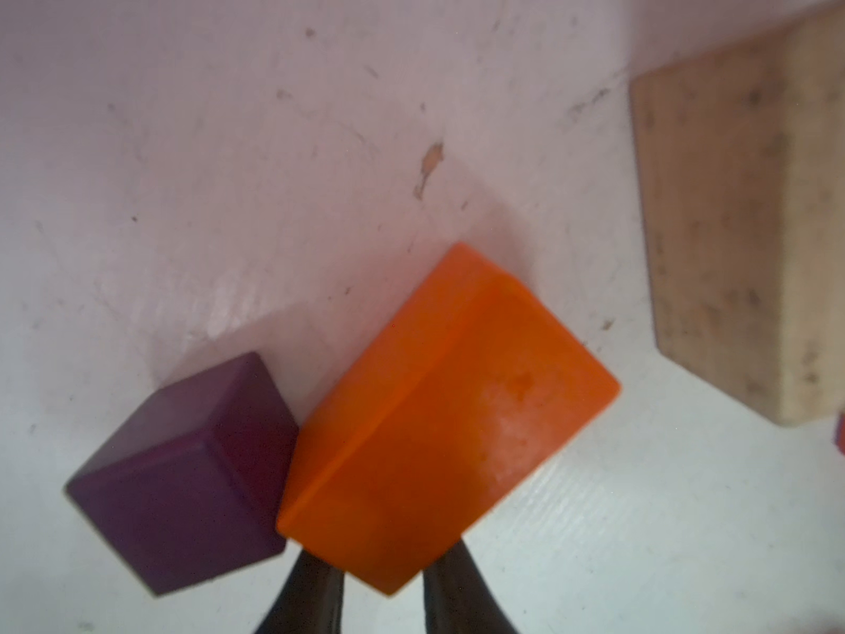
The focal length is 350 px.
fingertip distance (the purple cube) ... 5.3 cm
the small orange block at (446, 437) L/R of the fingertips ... Right
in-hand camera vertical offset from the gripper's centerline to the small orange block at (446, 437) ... Up: 4.2 cm
